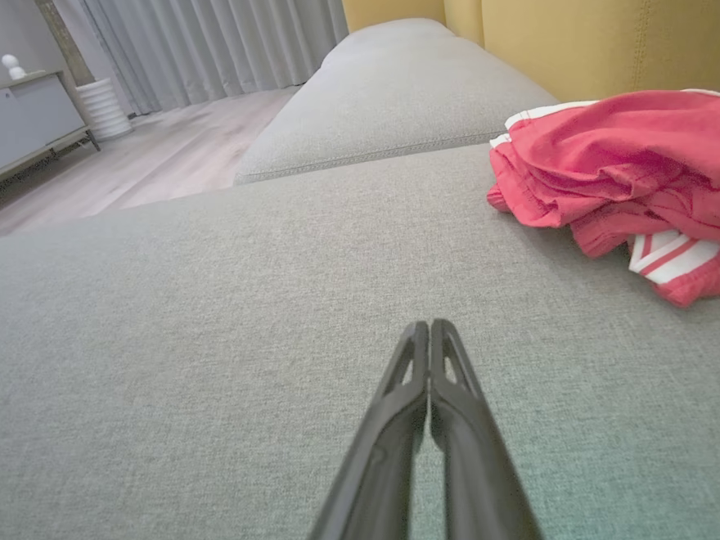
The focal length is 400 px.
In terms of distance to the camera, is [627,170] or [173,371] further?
[173,371]

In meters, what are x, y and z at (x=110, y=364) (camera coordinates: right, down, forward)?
(-0.133, 0.052, 0.235)

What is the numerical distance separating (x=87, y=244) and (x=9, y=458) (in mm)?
229

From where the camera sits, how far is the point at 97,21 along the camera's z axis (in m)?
3.449

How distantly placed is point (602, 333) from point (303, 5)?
12.169 ft

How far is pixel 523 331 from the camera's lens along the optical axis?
0.596 ft

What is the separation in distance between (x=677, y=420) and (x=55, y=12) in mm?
3814

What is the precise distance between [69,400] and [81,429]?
0.085 ft

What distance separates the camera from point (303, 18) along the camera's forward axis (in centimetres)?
328.8

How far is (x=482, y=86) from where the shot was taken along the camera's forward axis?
2.244 ft

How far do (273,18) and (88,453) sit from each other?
371.6 cm

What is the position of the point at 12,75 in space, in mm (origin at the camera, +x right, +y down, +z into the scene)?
(-1969, -1105, 2608)

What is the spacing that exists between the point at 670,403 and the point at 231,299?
231 mm

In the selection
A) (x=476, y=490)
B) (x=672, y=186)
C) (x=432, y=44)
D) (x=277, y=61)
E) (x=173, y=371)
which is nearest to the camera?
(x=476, y=490)

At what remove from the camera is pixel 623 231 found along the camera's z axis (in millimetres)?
183

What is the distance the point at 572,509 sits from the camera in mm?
121

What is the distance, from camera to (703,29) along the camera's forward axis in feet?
1.422

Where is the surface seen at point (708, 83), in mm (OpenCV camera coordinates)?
(442, -242, 459)

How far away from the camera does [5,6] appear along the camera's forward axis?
2.730 meters

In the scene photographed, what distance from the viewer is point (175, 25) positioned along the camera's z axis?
11.196ft

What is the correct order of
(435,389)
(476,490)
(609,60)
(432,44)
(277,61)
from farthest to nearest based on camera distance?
(277,61), (432,44), (609,60), (435,389), (476,490)

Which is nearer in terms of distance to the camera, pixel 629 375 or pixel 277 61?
pixel 629 375
